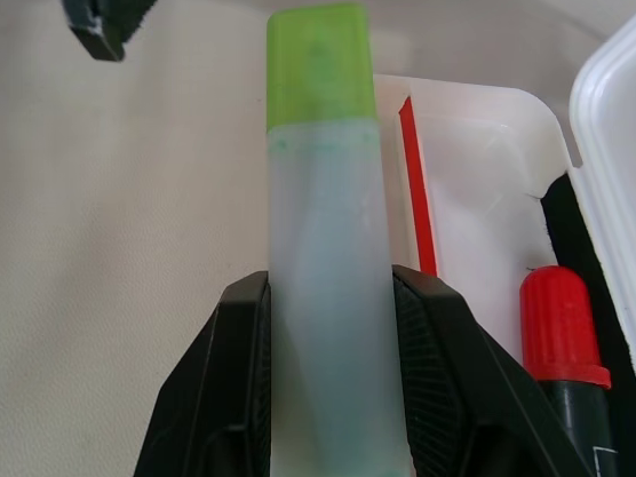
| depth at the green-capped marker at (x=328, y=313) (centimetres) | 8.2 |
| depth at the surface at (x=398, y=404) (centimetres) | 8.0 |
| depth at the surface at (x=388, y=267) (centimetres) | 8.8 |
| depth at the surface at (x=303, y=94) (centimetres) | 9.5 |
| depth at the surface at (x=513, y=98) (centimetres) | 17.9 |
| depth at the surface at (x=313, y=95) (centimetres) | 9.5 |
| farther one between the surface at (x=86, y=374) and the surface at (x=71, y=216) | surface at (x=71, y=216) |
